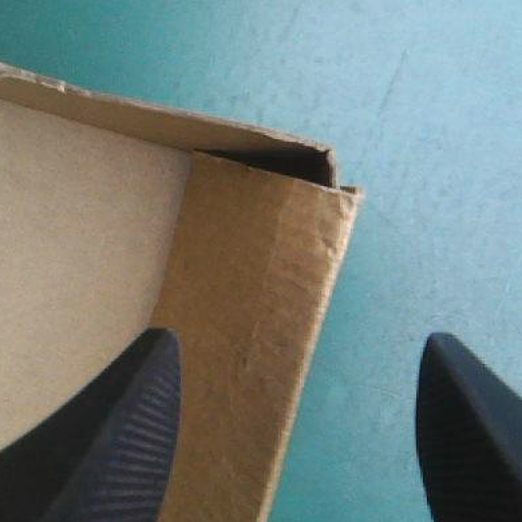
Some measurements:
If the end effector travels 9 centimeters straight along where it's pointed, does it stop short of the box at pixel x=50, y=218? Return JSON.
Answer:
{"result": true}
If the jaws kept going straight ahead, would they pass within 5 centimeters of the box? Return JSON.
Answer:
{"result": false}
